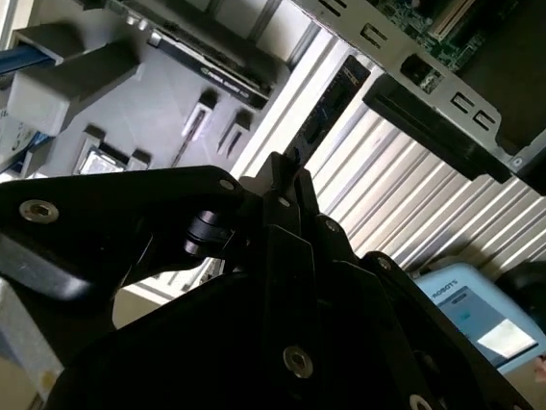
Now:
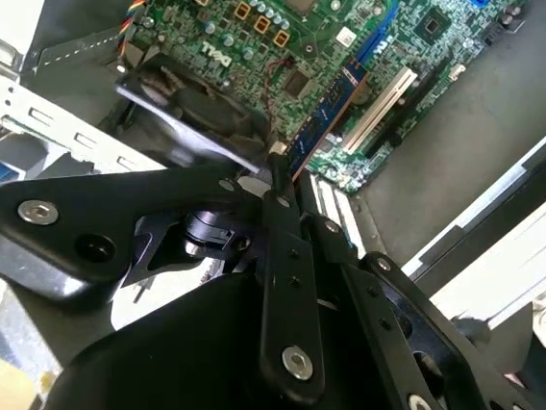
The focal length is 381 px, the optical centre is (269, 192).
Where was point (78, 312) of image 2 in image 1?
on the gripper
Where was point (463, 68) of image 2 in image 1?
out of view
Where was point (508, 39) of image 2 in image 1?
out of view
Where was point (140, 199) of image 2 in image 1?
on the gripper
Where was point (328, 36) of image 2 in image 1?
out of view
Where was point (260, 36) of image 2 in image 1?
out of view
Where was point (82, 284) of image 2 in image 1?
on the gripper
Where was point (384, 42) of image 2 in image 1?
out of view
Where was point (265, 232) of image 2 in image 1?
on the gripper
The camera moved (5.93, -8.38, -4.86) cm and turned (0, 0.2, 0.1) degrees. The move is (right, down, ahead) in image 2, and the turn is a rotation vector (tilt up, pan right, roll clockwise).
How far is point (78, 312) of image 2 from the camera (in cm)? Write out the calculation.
In image 1: it moves with the camera, so can't triangulate
Estimated depth ~ 6.8 cm
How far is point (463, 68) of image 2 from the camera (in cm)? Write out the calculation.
In image 1: out of view, so can't triangulate
Estimated depth ~ 31.4 cm
